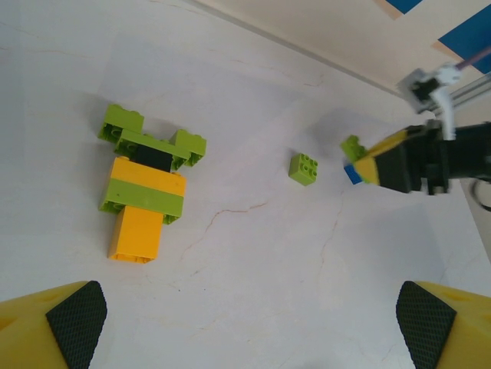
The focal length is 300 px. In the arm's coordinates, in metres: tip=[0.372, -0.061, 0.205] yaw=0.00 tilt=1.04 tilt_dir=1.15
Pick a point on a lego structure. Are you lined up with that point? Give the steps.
Lego structure: at (146, 188)
Going straight down, the gripper lands at: (115, 318)
Gap right in the picture ~ 0.000 m
Gap up in the picture ~ 0.098 m
Picture right, in the arm's axes = (cos(yaw), sin(yaw)) = (cos(0.00), sin(0.00)) = (1.000, 0.000)
Picture up, in the arm's axes = (-sin(yaw), cos(yaw)) = (0.000, 1.000)
Move = gap right * picture right + gap up * picture up = 0.000 * (1.000, 0.000) + 0.098 * (0.000, 1.000) = (0.000, 0.098) m
Target = tip + move = (0.372, -0.061) + (0.000, 0.098) = (0.372, 0.037) m
Length of the move = sqrt(0.000**2 + 0.098**2) = 0.098 m
Lined up (within 0.02 m)? 0.098 >= 0.02, so no
